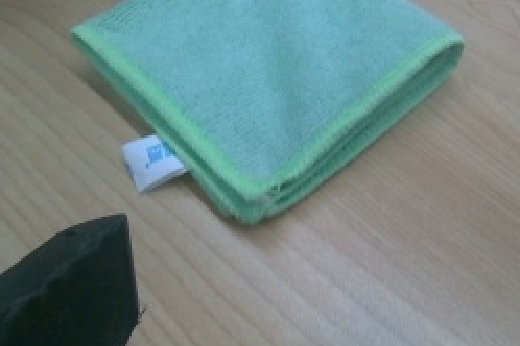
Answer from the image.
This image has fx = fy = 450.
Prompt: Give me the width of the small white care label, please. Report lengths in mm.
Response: 18 mm

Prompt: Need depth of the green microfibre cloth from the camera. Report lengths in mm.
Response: 183 mm

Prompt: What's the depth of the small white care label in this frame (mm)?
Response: 172 mm

